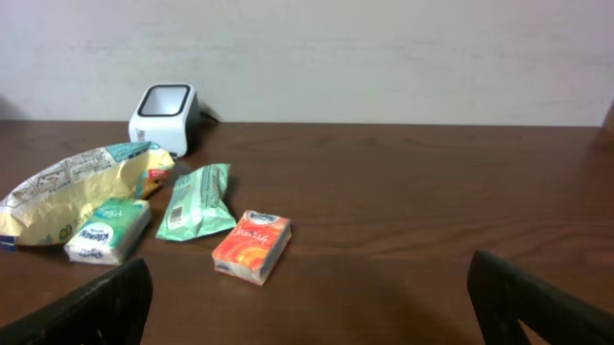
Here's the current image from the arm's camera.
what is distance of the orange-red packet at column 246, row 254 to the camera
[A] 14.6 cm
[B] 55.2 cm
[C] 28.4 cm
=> C
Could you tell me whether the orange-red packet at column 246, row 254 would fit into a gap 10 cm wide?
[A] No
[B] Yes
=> B
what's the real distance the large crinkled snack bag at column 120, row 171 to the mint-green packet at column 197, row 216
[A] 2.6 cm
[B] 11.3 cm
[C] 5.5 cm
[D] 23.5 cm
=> B
